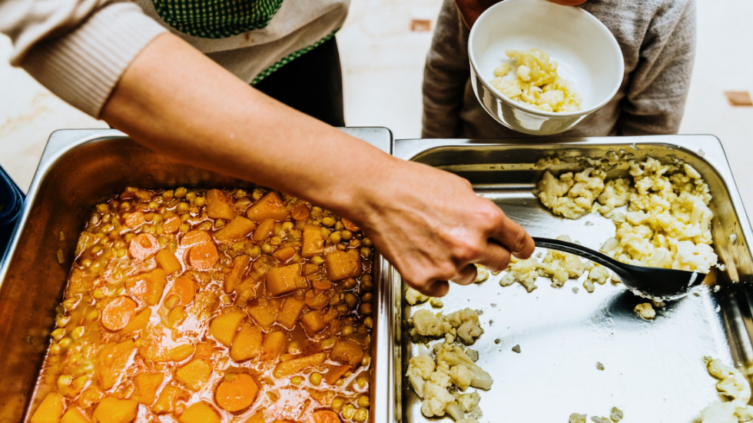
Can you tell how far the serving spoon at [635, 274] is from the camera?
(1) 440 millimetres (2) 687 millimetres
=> 2
